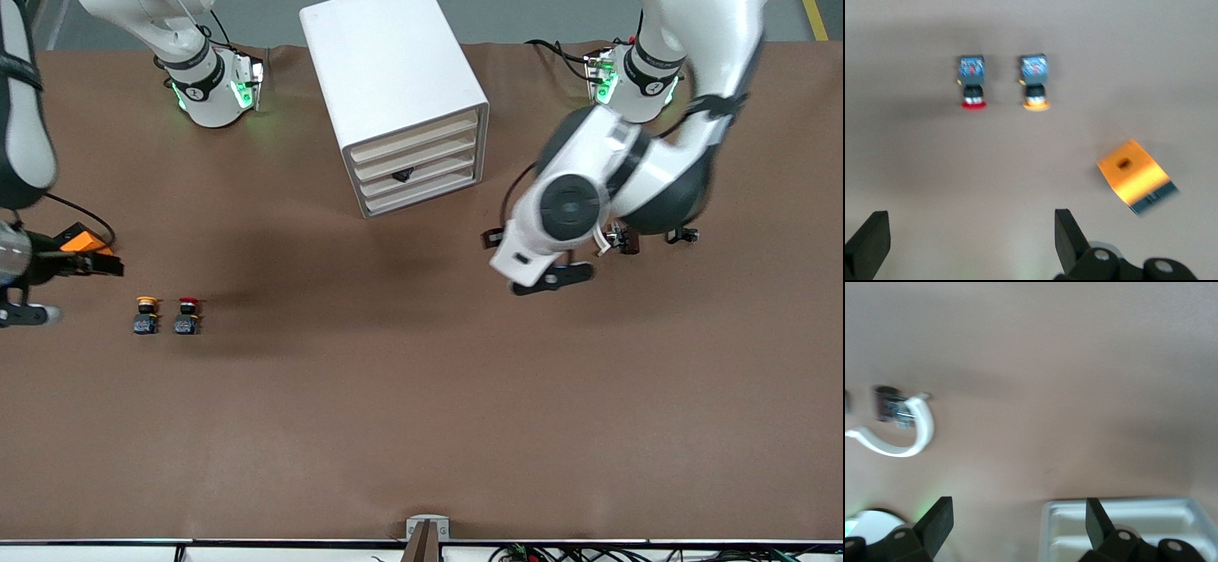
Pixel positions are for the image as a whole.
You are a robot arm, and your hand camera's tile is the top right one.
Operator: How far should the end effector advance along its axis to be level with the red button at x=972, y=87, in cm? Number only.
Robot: 25.4
